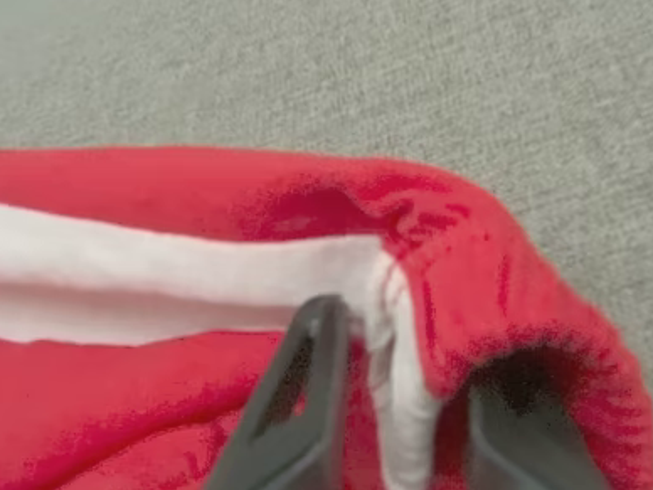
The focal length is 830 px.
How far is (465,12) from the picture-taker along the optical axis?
0.172 m

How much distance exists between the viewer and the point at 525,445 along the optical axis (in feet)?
0.251

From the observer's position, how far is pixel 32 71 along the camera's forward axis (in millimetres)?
258

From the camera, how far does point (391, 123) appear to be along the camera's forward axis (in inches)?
6.25

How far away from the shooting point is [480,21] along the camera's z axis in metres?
0.167

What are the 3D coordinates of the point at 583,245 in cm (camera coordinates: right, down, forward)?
(3.8, 0.0, 12.2)

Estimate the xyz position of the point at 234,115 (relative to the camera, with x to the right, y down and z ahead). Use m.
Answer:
(-0.020, -0.029, 0.185)

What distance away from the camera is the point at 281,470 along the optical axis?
0.248 feet

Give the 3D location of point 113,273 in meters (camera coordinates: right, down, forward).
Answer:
(-0.032, 0.004, 0.126)

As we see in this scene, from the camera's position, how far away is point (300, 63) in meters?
0.187

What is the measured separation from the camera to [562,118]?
0.459ft

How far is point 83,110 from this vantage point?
0.724 ft
